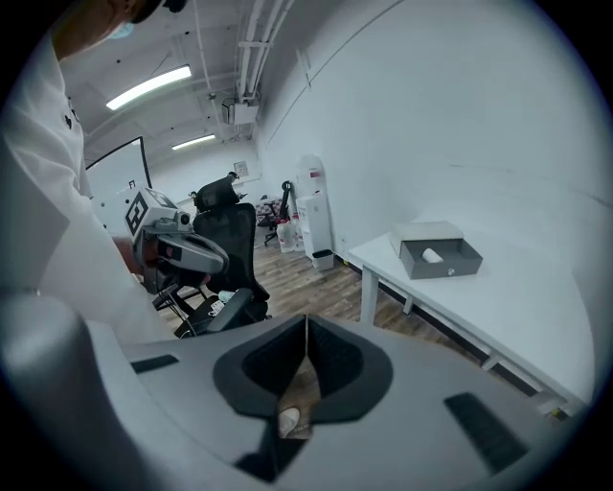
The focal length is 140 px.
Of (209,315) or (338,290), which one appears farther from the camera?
(338,290)

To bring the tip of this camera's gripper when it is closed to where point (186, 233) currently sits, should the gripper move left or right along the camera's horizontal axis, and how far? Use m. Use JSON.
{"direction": "left", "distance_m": 0.193}

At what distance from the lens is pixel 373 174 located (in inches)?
36.97

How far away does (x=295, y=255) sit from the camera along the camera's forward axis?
2080 mm

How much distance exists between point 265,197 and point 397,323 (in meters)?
4.484

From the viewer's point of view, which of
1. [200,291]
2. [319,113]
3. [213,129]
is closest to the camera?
[200,291]

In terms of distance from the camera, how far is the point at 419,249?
40.0 cm

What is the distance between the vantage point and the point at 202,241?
20.5 centimetres

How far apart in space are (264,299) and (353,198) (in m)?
1.065

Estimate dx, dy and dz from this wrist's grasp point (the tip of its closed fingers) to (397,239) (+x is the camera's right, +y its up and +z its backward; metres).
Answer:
(0.321, 0.065, -0.345)

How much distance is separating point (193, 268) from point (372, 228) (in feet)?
3.924

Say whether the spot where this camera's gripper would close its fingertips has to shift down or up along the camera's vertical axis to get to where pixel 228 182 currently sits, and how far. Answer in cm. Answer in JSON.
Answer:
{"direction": "up", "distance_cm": 37.6}

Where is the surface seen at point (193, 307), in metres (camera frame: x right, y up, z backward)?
(-1.305, -0.746, -1.333)

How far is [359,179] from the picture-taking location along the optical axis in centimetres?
107.7

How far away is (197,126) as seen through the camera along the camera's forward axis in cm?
239.9

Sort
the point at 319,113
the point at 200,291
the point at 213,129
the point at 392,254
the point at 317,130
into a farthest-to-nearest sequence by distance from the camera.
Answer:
1. the point at 213,129
2. the point at 317,130
3. the point at 319,113
4. the point at 200,291
5. the point at 392,254

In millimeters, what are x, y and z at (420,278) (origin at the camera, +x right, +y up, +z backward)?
(314, -99, -332)

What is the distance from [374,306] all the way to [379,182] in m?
0.810

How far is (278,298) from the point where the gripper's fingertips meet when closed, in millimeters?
1386

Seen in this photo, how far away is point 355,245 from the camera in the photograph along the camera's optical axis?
1.389m

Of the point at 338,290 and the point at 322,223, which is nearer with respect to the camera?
the point at 338,290

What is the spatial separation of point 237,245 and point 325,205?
3.640 ft

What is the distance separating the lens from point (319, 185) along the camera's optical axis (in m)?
1.527

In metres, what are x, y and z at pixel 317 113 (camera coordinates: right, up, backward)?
(0.107, 1.314, -1.177)

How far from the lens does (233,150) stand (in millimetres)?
3662

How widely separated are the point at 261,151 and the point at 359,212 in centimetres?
350.4

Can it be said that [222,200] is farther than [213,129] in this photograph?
No
